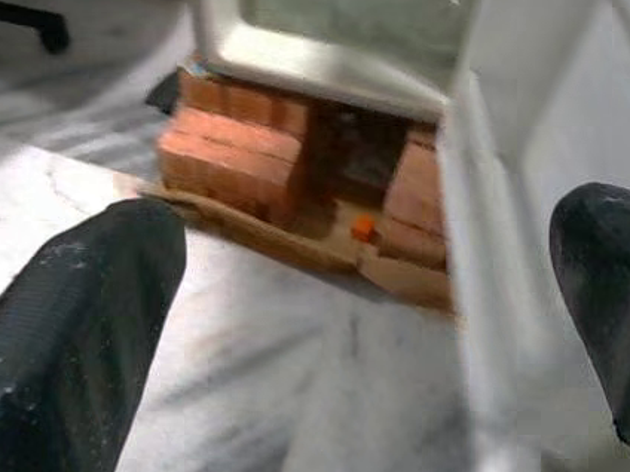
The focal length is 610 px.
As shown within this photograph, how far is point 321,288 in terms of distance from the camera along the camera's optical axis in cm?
90.2

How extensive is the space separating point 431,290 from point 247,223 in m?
0.285

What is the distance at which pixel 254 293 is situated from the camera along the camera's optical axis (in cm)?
89.4

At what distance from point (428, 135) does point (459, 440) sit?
1.339ft

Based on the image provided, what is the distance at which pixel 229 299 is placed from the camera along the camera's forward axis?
34.87 inches

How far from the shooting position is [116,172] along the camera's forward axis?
3.279 feet

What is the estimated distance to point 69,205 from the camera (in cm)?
95.8

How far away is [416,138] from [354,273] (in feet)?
0.728

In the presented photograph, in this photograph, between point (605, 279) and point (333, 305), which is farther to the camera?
point (333, 305)

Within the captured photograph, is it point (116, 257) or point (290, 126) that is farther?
point (290, 126)

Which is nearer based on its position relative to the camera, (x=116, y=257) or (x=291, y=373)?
(x=116, y=257)

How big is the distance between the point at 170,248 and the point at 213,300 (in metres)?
0.800

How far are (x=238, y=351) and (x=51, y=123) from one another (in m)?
0.545

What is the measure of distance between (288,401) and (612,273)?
76.7 centimetres

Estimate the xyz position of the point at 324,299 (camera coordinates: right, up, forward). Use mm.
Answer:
(14, -93, 893)

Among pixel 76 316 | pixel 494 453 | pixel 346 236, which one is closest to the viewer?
pixel 76 316

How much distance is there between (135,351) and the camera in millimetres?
83

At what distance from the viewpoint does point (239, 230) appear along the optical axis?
927 mm

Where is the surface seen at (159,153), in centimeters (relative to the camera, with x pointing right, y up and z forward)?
(-22.7, 12.0, 88.3)

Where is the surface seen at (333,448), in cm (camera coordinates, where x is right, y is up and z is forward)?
(2.4, -27.0, 78.1)

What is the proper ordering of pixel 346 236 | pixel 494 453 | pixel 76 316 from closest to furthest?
pixel 76 316 < pixel 494 453 < pixel 346 236

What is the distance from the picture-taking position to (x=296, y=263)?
36.19 inches

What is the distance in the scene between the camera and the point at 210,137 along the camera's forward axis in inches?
35.03
